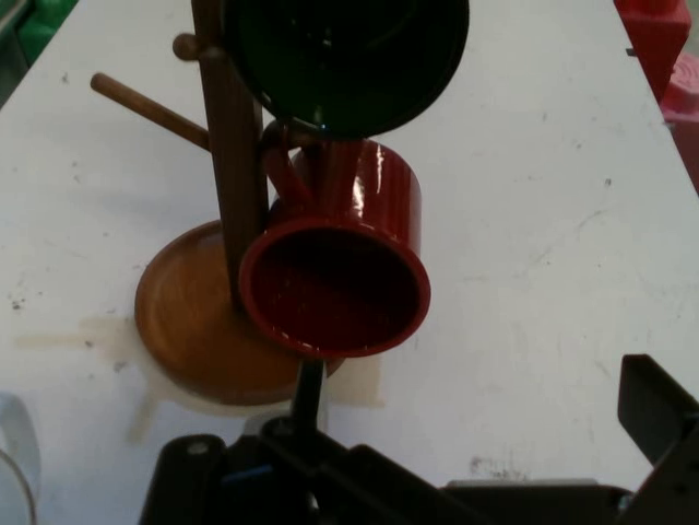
Input: At what distance from the camera does the point at column 129, row 400 appear?
Output: roughly 15.6 inches
Input: The point at column 81, row 93 is how far from the camera?
Output: roughly 24.1 inches
Input: Give me the range from the camera to the red mug. Not visible? Then just say "missing".
Output: roughly 16.3 inches
